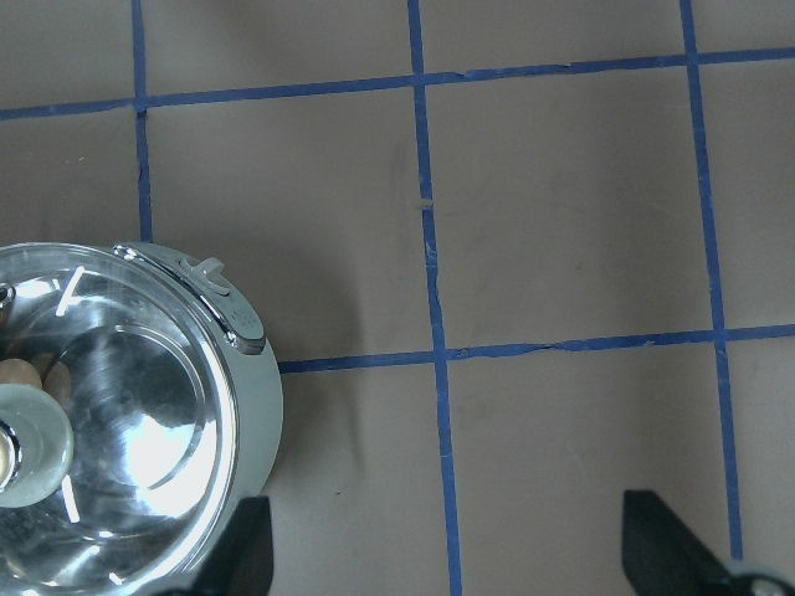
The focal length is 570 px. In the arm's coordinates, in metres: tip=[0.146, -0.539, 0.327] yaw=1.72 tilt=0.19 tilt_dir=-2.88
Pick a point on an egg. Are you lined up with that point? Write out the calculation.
Egg: at (15, 371)
Where the gripper would land: (425, 403)
Error right in the image ≈ -0.306 m
Error up in the image ≈ 0.034 m
Image right, in the arm's axes = (cos(yaw), sin(yaw)) = (cos(1.72), sin(1.72)) = (-0.149, 0.989)
Image up, in the arm's axes = (-sin(yaw), cos(yaw)) = (-0.989, -0.149)
Move = error right · image right + error up · image up = -0.306 · (-0.149, 0.989) + 0.034 · (-0.989, -0.149) = (0.012, -0.308) m
Goal = tip + move = (0.146, -0.539) + (0.012, -0.308) = (0.158, -0.847) m
Length of the move = √(0.012² + (-0.308)²) = 0.308 m
Lined up (within 0.02 m)? 0.308 ≥ 0.02, so no
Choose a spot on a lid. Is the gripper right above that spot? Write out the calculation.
Lid: at (122, 350)
Where the gripper would land: (425, 403)
Error right in the image ≈ -0.232 m
Error up in the image ≈ 0.048 m
Image right, in the arm's axes = (cos(yaw), sin(yaw)) = (cos(1.72), sin(1.72)) = (-0.149, 0.989)
Image up, in the arm's axes = (-sin(yaw), cos(yaw)) = (-0.989, -0.149)
Move = error right · image right + error up · image up = -0.232 · (-0.149, 0.989) + 0.048 · (-0.989, -0.149) = (-0.013, -0.237) m
Goal = tip + move = (0.146, -0.539) + (-0.013, -0.237) = (0.133, -0.776) m
Length of the move = √((-0.013)² + (-0.237)²) = 0.237 m
Lined up (within 0.02 m)? 0.237 ≥ 0.02, so no
